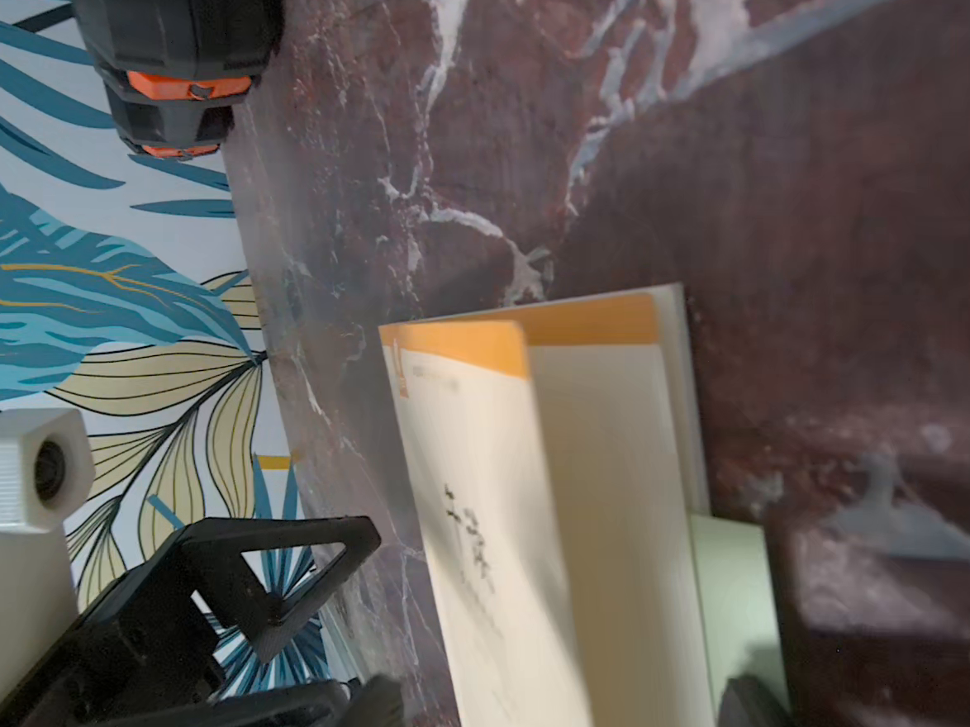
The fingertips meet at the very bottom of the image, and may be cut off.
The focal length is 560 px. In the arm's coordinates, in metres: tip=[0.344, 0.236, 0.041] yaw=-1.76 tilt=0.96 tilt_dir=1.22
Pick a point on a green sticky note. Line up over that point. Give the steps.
Green sticky note: pixel (729, 544)
Going straight down, the gripper lands at: (672, 635)
Offset right in the image ~ 0.009 m
Offset up in the image ~ 0.024 m
Image right, in the arm's axes = (cos(yaw), sin(yaw)) = (cos(-1.76), sin(-1.76)) = (-0.188, -0.982)
Image up, in the arm's axes = (-sin(yaw), cos(yaw)) = (0.982, -0.188)
Move = offset right * image right + offset up * image up = 0.009 * (-0.188, -0.982) + 0.024 * (0.982, -0.188) = (0.022, -0.013) m
Goal = tip + move = (0.344, 0.236) + (0.022, -0.013) = (0.366, 0.223) m
Length of the move = sqrt(0.022**2 + (-0.013)**2) = 0.026 m
Already lined up (within 0.02 m)? 0.026 >= 0.02, so no
